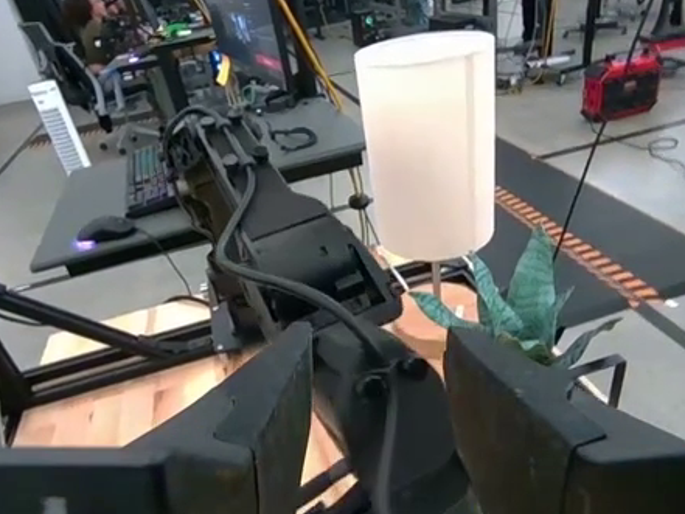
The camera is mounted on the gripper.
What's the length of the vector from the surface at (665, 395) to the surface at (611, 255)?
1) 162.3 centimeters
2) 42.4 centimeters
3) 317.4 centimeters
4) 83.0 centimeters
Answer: 4
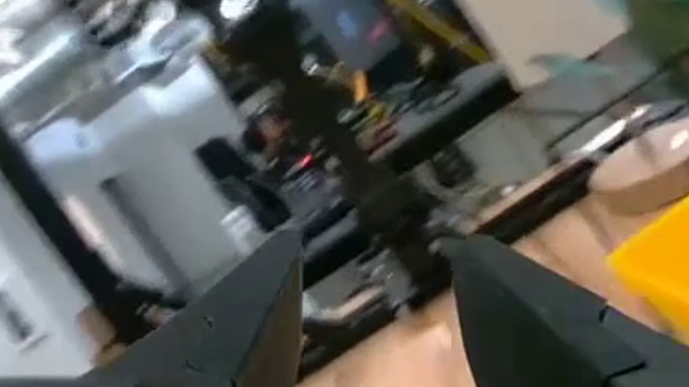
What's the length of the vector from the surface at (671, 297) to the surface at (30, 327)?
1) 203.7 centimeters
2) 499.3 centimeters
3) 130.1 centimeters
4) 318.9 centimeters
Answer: 2
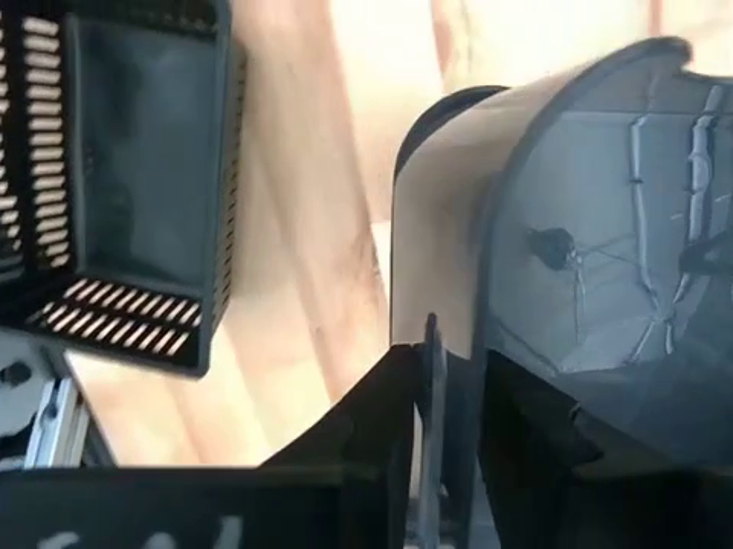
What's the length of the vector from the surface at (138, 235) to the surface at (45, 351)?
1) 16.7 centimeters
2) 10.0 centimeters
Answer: 2
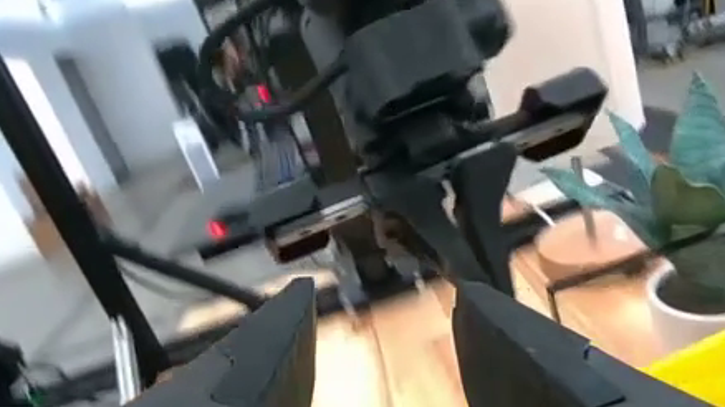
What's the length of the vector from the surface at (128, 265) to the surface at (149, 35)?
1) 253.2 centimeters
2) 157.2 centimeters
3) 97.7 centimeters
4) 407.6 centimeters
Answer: 4
